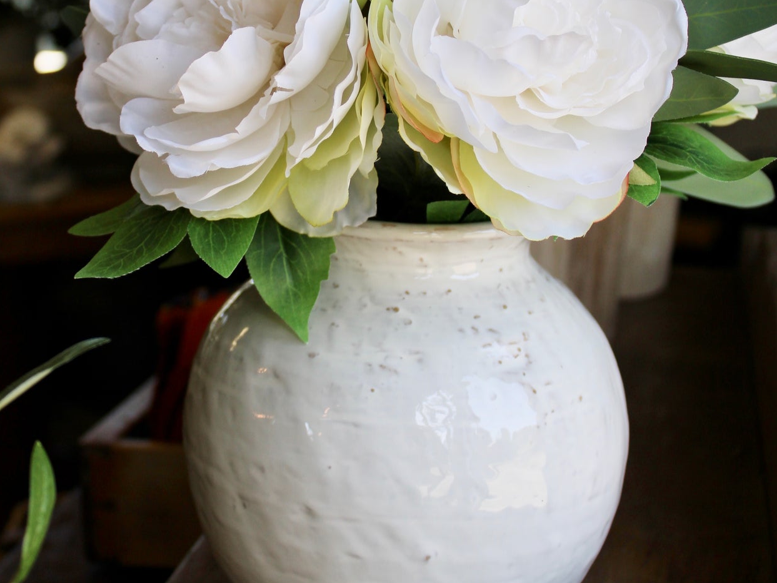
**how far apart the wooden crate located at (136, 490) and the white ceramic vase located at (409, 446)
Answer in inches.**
14 inches

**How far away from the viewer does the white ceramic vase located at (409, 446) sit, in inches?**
23 inches

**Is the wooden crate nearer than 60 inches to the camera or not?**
Yes

